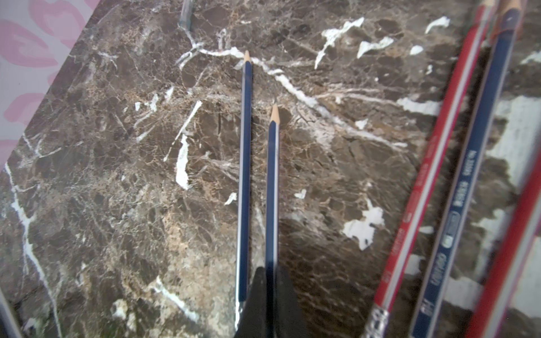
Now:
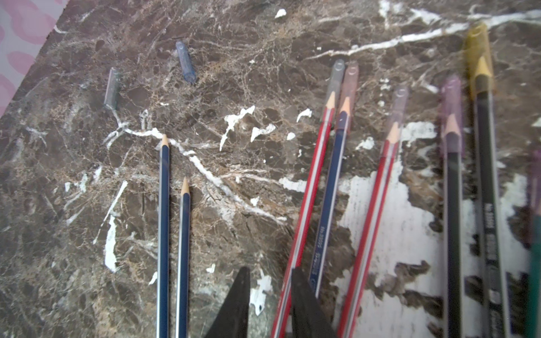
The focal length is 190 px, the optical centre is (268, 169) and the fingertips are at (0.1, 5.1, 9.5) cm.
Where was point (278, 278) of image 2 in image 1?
[393, 211]
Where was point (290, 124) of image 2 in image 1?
[415, 37]
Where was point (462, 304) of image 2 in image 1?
out of view
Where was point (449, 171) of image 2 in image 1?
out of view
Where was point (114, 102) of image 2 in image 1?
[188, 23]
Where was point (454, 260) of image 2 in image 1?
out of view
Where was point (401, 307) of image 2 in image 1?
out of view
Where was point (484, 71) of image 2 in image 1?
out of view
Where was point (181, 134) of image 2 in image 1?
[266, 52]
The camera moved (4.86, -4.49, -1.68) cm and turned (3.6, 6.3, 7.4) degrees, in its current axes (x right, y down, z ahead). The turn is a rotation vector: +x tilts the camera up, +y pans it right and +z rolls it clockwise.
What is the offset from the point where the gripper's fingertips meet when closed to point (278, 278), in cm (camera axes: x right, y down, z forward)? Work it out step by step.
Same point in image 1: (393, 211)
Lens distortion: small
Without the rotation = (393, 211) rotated by (-3.6, -6.3, -7.4) degrees = (371, 206)
Parallax in x = 371 - 278 = 93 px
Pixels from centre = 371 - 268 = 103 px
Depth = (focal length * move right - pixels from centre * move ahead) / parallax = (190 * 4.86 - 103 * (-1.68)) / 93 = (923.4 - (-173.04)) / 93 = 1096.44 / 93 = 11.8 cm
Right of the camera: about 0.6 cm
Down from the camera: about 6.3 cm
From the fingertips = (right, down, depth) - fingertips = (0.6, 6.3, 11.8) - (0.1, 5.1, 9.5) = (0.5, 1.2, 2.3) cm
Between the fingers? no
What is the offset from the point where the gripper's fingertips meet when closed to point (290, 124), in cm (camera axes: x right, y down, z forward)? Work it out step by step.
Same point in image 1: (415, 37)
Lens distortion: small
Without the rotation = (415, 37) rotated by (-3.6, -6.3, -7.4) degrees = (364, 48)
Parallax in y = 48 - 124 = -76 px
Pixels from centre = 48 - 169 = -121 px
Depth = (focal length * move down - pixels from centre * move ahead) / parallax = (190 * (-4.49) - (-121) * (-1.68)) / (-76) = (-853.1 - 203.28) / (-76) = -1056.38 / (-76) = 13.9 cm
Right of the camera: about 1.6 cm
Down from the camera: about -3.1 cm
From the fingertips = (right, down, depth) - fingertips = (1.6, -3.1, 13.9) - (0.1, 5.1, 9.5) = (1.5, -8.2, 4.4) cm
Between the fingers? no
